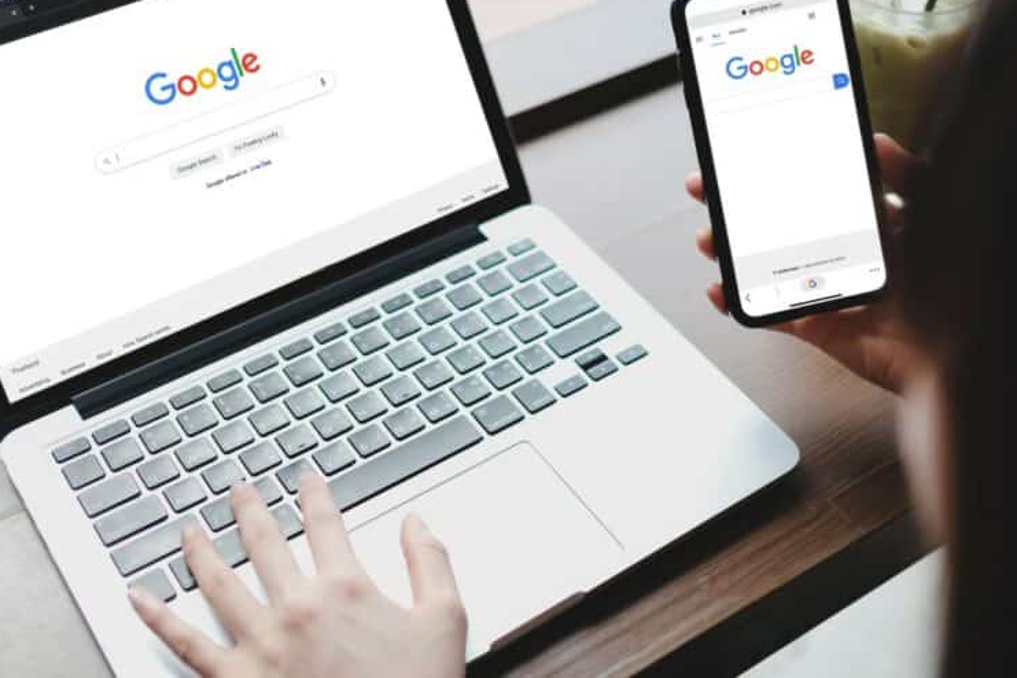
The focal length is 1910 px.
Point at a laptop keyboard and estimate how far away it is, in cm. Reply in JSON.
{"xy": [338, 408], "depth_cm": 91.2}
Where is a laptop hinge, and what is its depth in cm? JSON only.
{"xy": [272, 321], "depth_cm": 94.8}
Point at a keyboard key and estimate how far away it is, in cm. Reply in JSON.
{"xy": [404, 461], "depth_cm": 89.3}
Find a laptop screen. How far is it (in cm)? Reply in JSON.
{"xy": [185, 125], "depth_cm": 91.6}
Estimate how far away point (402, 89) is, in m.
0.96
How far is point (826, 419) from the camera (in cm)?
94.2
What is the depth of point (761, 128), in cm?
93.5
